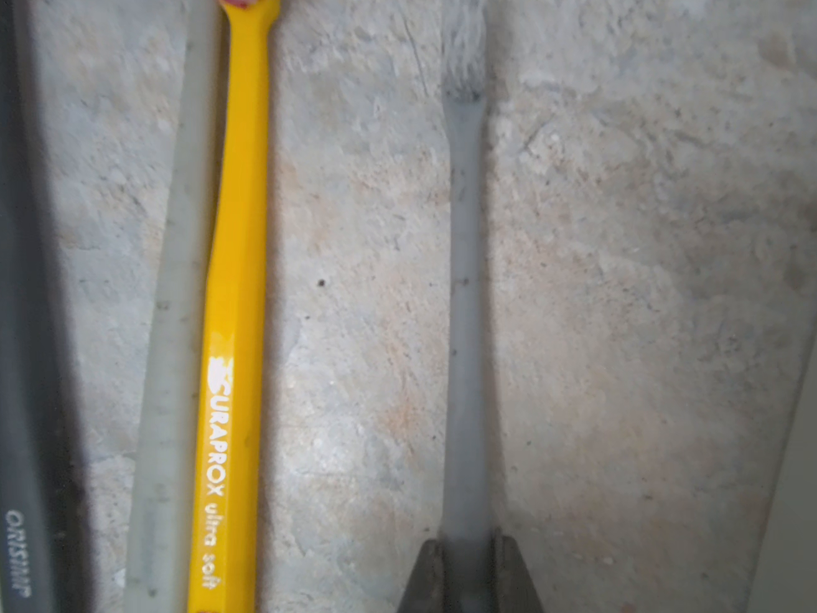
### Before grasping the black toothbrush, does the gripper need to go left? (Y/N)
Y

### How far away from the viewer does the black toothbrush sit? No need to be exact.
roughly 0.09 metres

